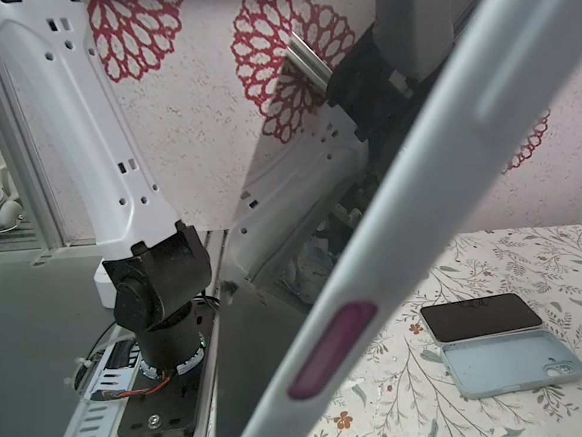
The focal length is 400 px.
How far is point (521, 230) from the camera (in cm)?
74.2
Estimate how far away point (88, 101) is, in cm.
31.3
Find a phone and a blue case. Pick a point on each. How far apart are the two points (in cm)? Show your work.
Phone: pixel (499, 313), depth ≈ 52.5 cm
Blue case: pixel (495, 365), depth ≈ 46.0 cm
Gap in the image plane ≈ 5.8 cm
Depth gap = 52.5 - 46.0 = 6.5 cm
Total distance = sqrt(gap in the image plane^2 + depth gap^2) = sqrt(5.8^2 + 6.5^2) = 8.7 cm
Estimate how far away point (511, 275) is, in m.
0.616
